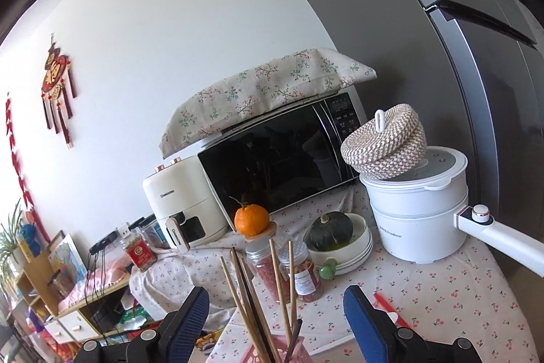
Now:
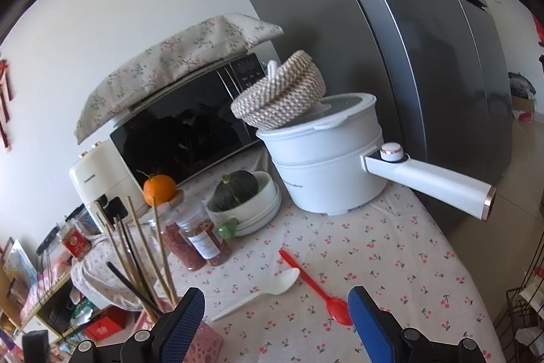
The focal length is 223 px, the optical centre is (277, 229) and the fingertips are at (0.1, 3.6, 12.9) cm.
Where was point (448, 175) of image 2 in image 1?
[523, 239]
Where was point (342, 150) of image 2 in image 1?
[441, 208]
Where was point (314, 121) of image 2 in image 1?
[422, 180]
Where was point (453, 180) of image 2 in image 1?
[527, 244]
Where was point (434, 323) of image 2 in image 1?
[500, 362]
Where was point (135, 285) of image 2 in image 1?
[247, 322]
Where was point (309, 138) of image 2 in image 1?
[416, 195]
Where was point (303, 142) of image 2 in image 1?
[410, 198]
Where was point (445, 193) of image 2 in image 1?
[520, 255]
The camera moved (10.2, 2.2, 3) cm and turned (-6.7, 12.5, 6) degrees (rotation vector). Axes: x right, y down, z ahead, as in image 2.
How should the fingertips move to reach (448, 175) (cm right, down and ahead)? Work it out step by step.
Same point in image 1: (523, 239)
Lens distortion: too large to triangulate
Depth: about 21.2 cm
Right of the camera: about 21.4 cm
Down from the camera: about -6.8 cm
Offset = (right, down, depth) - fingertips = (21.4, -6.8, 21.2) - (0.1, 3.6, 12.9) = (21.3, -10.4, 8.3) cm
Between the fingers? no
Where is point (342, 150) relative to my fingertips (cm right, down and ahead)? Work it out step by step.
Same point in image 1: (441, 208)
Lens distortion: too large to triangulate
Depth: about 31.9 cm
Right of the camera: about 10.1 cm
Down from the camera: about -12.3 cm
Offset = (right, down, depth) - fingertips = (10.1, -12.3, 31.9) - (0.1, 3.6, 12.9) = (10.0, -15.9, 19.0) cm
Between the fingers? no
